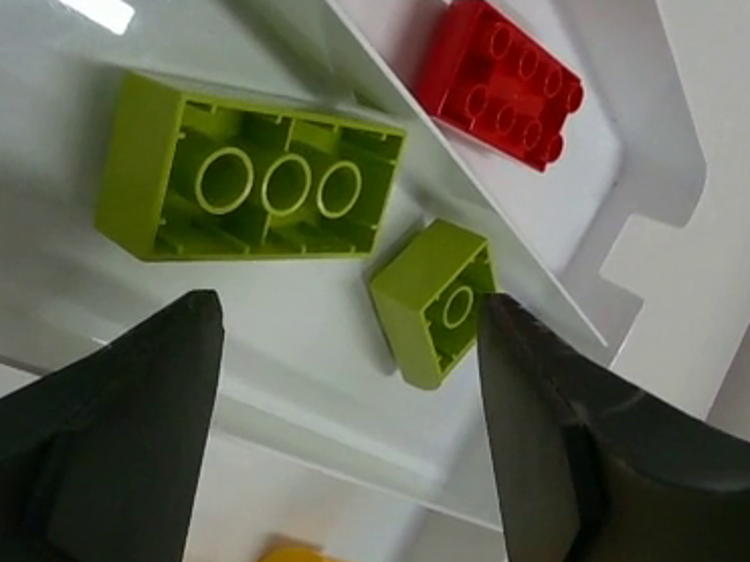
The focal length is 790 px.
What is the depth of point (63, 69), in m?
0.143
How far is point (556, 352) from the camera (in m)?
0.110
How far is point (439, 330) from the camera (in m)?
0.235
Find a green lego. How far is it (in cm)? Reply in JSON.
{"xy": [213, 176], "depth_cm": 15.3}
